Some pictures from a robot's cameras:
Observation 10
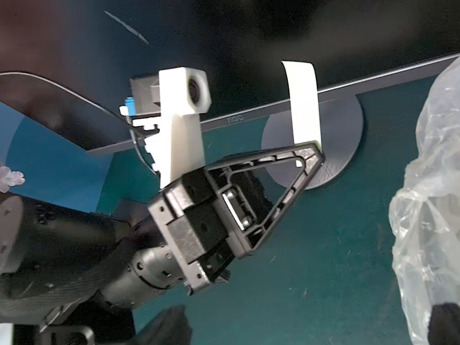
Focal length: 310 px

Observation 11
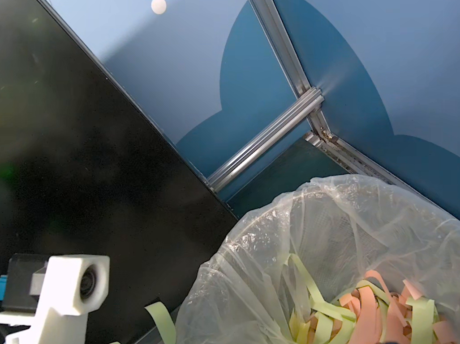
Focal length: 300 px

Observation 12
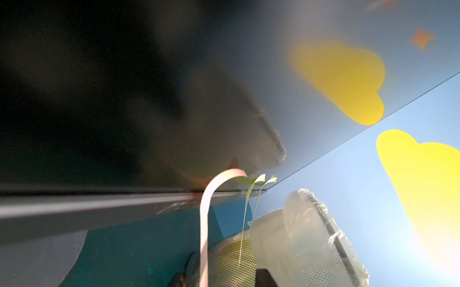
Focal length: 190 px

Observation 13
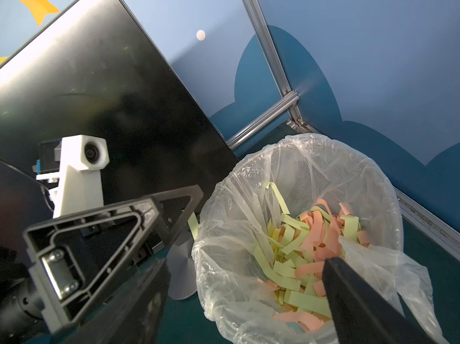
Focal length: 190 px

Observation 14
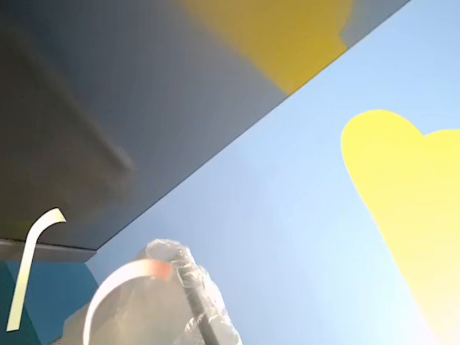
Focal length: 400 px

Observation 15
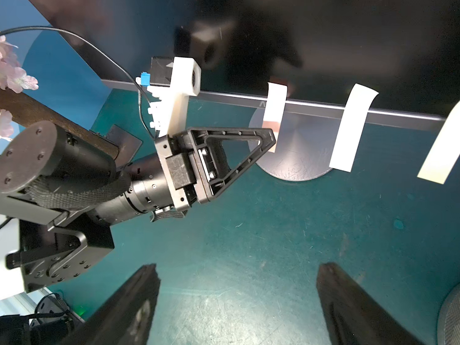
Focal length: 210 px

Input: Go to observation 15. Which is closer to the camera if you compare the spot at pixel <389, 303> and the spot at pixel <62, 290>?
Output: The spot at pixel <389, 303>, it seems.
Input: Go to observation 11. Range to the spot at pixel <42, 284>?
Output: 18.7cm from the camera.
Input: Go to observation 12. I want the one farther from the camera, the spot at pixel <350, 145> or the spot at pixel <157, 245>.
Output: The spot at pixel <350, 145>, it's more distant.
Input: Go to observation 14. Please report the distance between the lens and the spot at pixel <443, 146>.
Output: Maybe 64.9cm.
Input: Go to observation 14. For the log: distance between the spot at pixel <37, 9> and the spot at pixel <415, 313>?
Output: Roughly 63.7cm in a straight line.
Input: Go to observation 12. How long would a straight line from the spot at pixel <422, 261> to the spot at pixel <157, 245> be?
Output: Estimated: 66.7cm.
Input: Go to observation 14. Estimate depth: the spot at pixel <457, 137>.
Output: 65.0cm, roughly.
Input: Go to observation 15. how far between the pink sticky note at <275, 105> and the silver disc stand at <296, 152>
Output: Straight line: 19.8cm.
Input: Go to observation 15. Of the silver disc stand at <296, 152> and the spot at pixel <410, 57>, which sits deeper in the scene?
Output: It would be the silver disc stand at <296, 152>.
